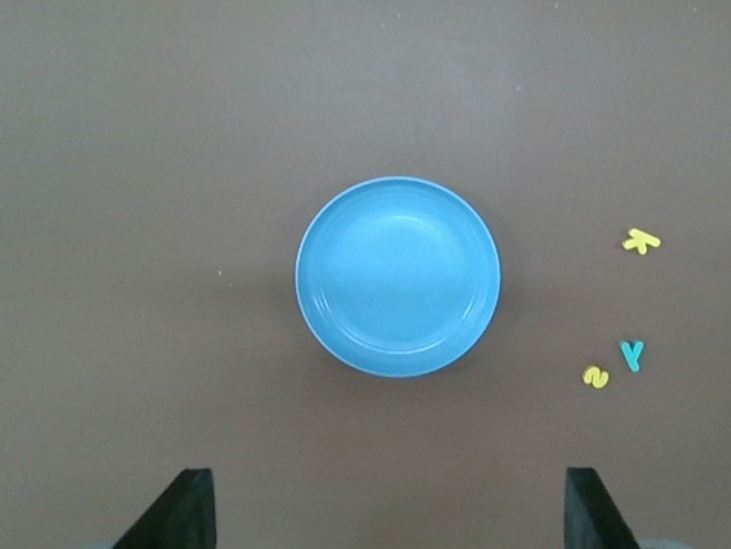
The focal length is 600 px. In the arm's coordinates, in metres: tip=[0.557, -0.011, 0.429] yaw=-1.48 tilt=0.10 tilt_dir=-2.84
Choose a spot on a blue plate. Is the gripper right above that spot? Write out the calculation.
Blue plate: at (399, 261)
Going straight down, the gripper lands at: (409, 238)
Offset right in the picture: about -0.011 m
Offset up in the picture: about -0.023 m
Picture right, in the arm's axes = (cos(yaw), sin(yaw)) = (cos(-1.48), sin(-1.48)) = (0.091, -0.996)
Picture up, in the arm's axes = (-sin(yaw), cos(yaw)) = (0.996, 0.091)
Move = offset right * picture right + offset up * picture up = -0.011 * (0.091, -0.996) + (-0.023) * (0.996, 0.091) = (-0.024, 0.009) m
Target = tip + move = (0.557, -0.011) + (-0.024, 0.009) = (0.533, -0.002) m
Distance to move = sqrt((-0.024)^2 + 0.009^2) = 0.026 m
Lined up (within 0.02 m)? 0.026 >= 0.02, so no
